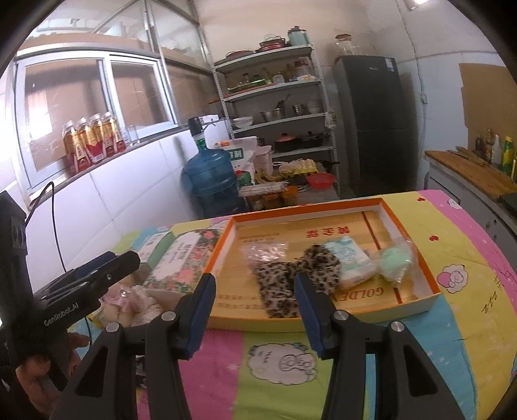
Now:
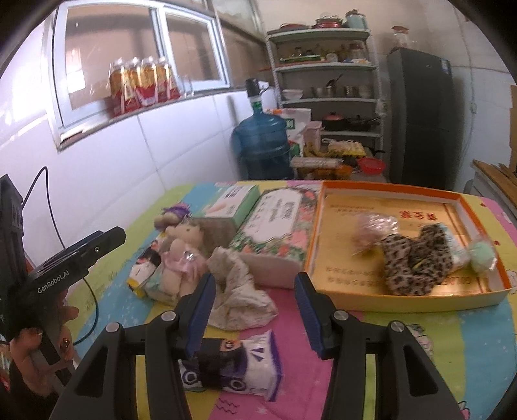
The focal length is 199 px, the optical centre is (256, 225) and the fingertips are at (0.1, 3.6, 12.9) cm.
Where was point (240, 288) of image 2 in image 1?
[147, 314]
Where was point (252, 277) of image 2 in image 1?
[159, 306]
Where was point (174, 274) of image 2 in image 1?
[113, 307]
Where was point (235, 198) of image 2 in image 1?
[151, 246]
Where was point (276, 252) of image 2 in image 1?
[166, 287]
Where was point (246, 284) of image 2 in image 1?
[152, 311]
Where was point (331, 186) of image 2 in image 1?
[240, 219]
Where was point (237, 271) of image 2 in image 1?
[142, 302]
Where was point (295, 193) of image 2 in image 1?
[196, 235]
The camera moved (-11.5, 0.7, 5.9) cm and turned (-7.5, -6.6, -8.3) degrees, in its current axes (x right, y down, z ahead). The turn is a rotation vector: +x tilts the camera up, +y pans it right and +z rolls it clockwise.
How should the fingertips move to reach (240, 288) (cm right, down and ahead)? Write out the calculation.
In image 1: (147, 314)
Lens distortion: too large to triangulate
Depth by eye ≈ 18.3 cm
Right of the camera ≈ -1.5 cm
Down from the camera ≈ 6.0 cm
From the fingertips = (right, down, depth) - fingertips = (-1.5, 6.0, 18.3) - (0.1, 3.6, 12.9) = (-1.6, 2.4, 5.4) cm
Between the fingers? no
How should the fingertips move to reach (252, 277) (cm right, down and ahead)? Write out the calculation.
In image 1: (159, 306)
Lens distortion: too large to triangulate
Depth by eye ≈ 20.8 cm
Right of the camera = (x - centre x) · depth / focal length = (252 - 256) · 20.8 / 199 = -0.4 cm
Down from the camera = (y - centre y) · depth / focal length = (277 - 225) · 20.8 / 199 = 5.4 cm
From the fingertips = (right, down, depth) - fingertips = (-0.4, 5.4, 20.8) - (0.1, 3.6, 12.9) = (-0.5, 1.8, 7.9) cm
Between the fingers? no
